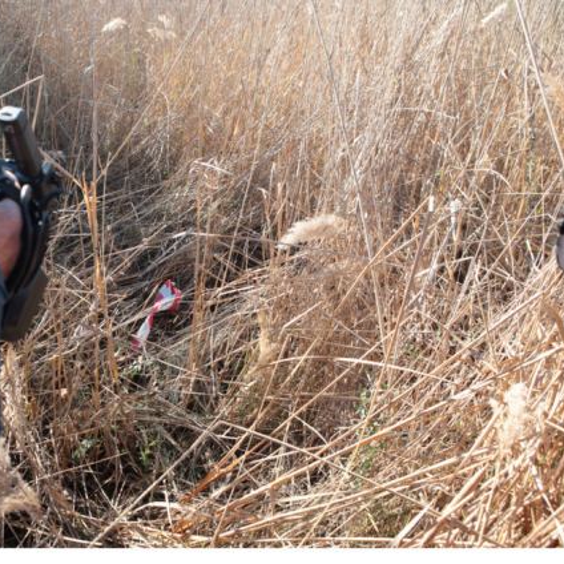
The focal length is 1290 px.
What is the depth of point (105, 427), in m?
3.95
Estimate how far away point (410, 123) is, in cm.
446.0
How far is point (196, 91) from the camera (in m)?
5.48
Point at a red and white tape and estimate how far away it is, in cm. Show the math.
Pixel: (160, 305)
Edges: (133, 346), (174, 285)
Apparent size = √((174 − 133)² + (346 − 285)²) = 73 px
Actual size ≈ 25.0 cm
Depth = focal length × actual size ÷ apparent size = 1290 × 25.0 ÷ 73 = 441.8 cm
